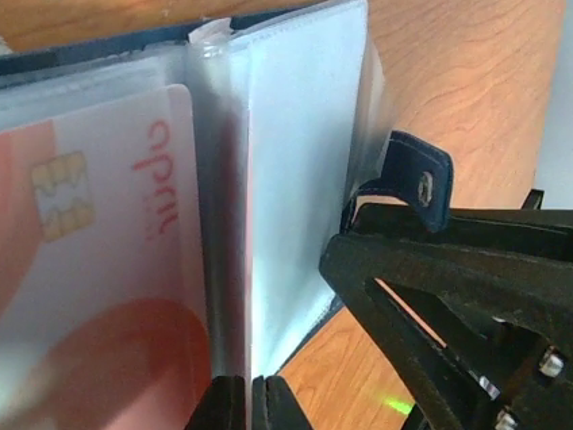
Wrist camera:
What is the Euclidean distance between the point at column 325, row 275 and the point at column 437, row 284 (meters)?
0.034 meters
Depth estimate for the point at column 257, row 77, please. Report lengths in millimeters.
103 millimeters
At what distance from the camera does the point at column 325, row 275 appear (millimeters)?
158 millimeters
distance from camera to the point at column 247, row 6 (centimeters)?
11.5 centimeters
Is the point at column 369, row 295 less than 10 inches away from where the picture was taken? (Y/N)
Y
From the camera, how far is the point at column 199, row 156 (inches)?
4.0 inches
